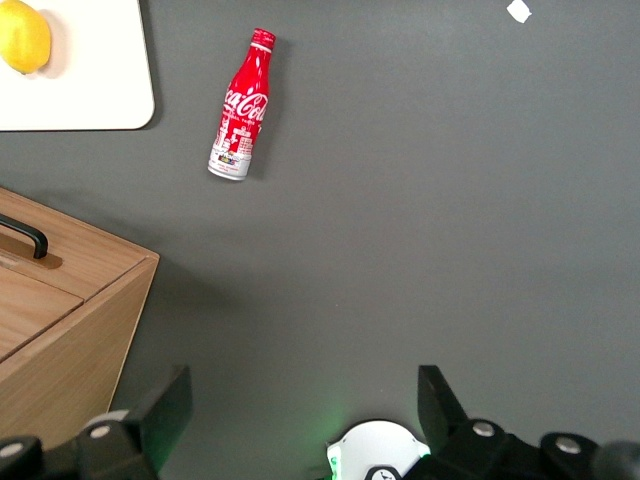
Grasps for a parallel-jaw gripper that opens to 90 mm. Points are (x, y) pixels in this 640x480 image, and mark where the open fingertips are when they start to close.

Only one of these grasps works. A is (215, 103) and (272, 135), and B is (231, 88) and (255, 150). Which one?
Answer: A

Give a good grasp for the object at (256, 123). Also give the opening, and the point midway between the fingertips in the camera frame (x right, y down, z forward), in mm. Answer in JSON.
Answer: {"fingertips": [[221, 98], [272, 116]], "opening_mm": 70, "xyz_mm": [-101, -175, 504]}

